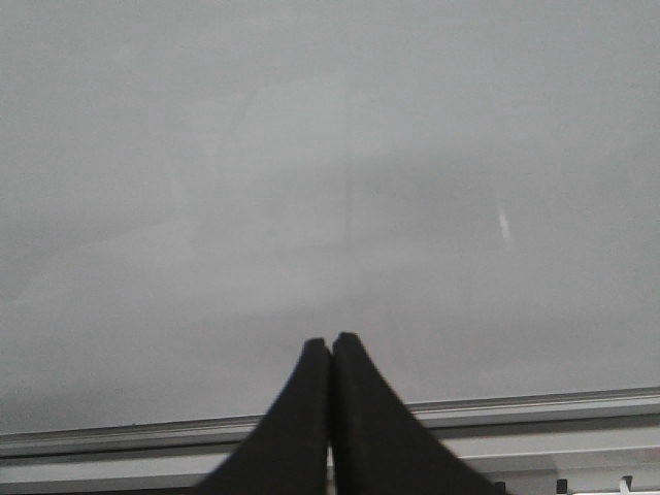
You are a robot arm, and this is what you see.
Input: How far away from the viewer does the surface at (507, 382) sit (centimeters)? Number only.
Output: 29.8
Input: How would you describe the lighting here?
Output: The light is soft and rather dull, giving the pale surface a greyish look.
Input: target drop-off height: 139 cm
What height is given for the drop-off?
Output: 139 cm
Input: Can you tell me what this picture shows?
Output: A dark gripper points at a smooth, pale grey-white surface with faint smudges or reflections, bordered along the bottom by a silvery metallic strip.
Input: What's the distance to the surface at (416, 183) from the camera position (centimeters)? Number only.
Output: 23.6
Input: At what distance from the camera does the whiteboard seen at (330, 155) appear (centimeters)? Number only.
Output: 23.6
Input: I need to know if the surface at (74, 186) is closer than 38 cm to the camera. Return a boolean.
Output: True
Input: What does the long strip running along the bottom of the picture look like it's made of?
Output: Silvery metal, perhaps aluminium
